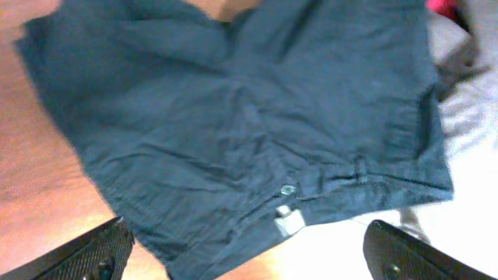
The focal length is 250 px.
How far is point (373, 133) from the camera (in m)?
0.373
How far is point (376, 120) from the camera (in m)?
0.372
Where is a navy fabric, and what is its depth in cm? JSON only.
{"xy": [210, 111], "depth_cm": 39.3}
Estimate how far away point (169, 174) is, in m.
0.391
